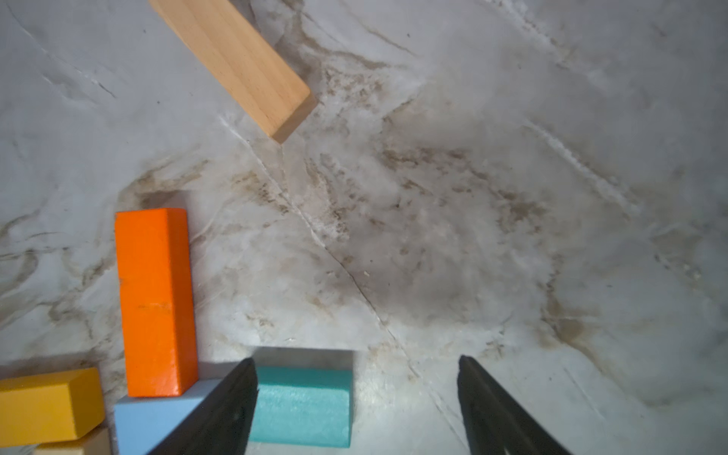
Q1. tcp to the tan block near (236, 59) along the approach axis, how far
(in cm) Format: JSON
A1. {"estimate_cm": 8.0}

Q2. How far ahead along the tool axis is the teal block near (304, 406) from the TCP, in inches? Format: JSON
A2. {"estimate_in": 0.4}

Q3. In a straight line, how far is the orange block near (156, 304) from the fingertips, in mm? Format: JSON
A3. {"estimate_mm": 108}

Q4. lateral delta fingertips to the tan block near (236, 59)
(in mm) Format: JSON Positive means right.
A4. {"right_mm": -60}

